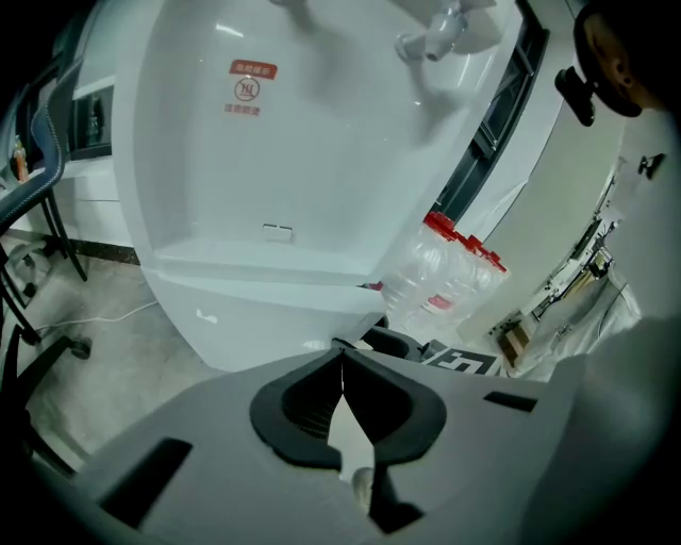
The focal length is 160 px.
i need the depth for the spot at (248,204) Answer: 135mm.
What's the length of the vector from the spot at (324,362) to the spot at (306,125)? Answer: 172mm.
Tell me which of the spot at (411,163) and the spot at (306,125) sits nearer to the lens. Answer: The spot at (306,125).
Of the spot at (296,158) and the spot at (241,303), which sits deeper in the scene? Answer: The spot at (241,303).
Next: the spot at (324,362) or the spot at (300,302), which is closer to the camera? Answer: The spot at (324,362).
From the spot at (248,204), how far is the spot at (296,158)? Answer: 62mm.
